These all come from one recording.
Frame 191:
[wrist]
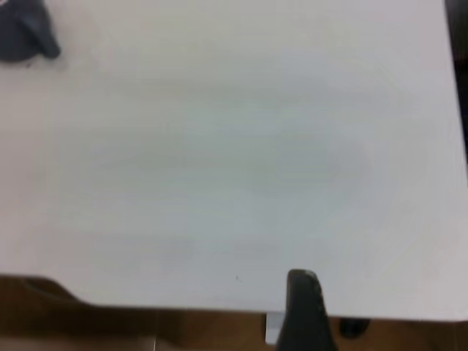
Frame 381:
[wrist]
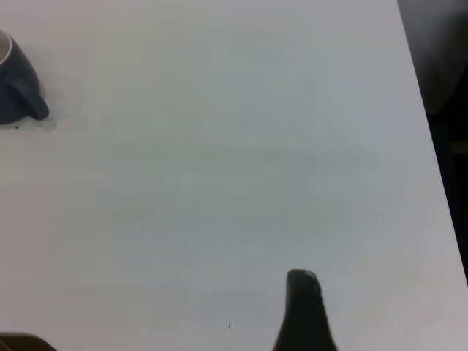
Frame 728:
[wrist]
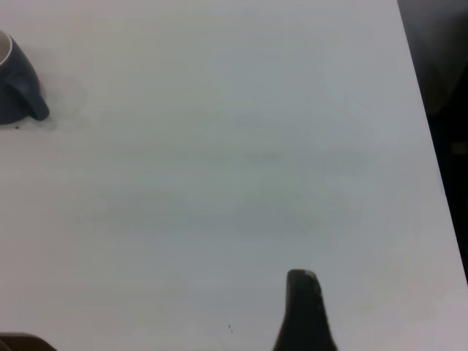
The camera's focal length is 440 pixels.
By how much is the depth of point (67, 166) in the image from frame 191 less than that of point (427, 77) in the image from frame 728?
54.3 cm
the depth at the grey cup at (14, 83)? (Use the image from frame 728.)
49.6 cm
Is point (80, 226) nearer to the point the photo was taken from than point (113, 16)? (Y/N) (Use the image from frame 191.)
Y
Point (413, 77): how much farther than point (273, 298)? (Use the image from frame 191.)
9.3 cm
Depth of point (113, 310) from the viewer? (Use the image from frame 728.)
44.7 cm
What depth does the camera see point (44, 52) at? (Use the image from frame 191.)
52.5 cm
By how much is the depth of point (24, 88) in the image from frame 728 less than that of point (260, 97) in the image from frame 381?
7.8 cm
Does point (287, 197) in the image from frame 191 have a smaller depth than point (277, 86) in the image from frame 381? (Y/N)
Y
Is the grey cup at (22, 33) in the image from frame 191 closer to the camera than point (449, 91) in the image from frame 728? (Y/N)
Y
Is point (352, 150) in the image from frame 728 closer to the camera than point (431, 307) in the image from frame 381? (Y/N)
N
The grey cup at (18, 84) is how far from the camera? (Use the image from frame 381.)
49.8 cm
